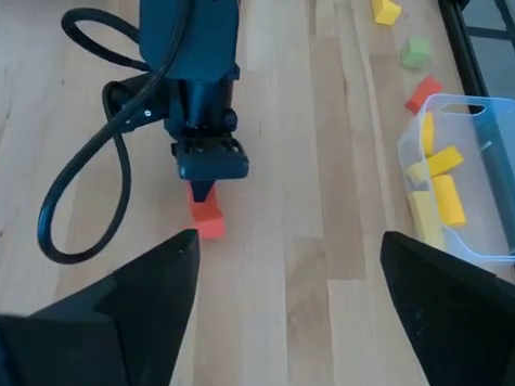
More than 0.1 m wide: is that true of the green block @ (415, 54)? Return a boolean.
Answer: False
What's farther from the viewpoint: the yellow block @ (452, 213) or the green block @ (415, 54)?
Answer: The green block
